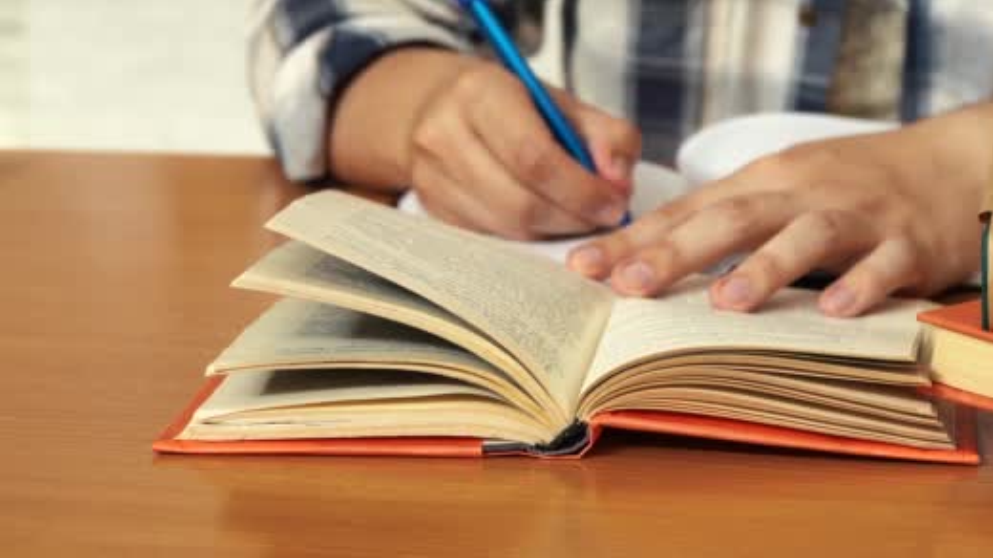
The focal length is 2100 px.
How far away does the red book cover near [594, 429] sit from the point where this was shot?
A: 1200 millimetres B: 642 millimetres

B: 642 millimetres

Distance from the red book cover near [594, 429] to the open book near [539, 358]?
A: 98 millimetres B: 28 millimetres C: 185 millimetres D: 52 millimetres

B: 28 millimetres

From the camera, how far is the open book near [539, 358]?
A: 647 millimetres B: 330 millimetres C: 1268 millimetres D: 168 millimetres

A: 647 millimetres

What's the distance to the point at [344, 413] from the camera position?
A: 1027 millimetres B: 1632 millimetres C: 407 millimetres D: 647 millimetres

D: 647 millimetres

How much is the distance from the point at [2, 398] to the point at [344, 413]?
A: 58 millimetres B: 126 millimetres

B: 126 millimetres

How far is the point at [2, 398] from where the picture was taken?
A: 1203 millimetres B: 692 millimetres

B: 692 millimetres

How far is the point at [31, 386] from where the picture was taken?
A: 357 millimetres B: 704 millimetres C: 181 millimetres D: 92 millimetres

B: 704 millimetres

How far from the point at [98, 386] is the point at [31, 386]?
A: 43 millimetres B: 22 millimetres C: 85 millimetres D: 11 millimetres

B: 22 millimetres

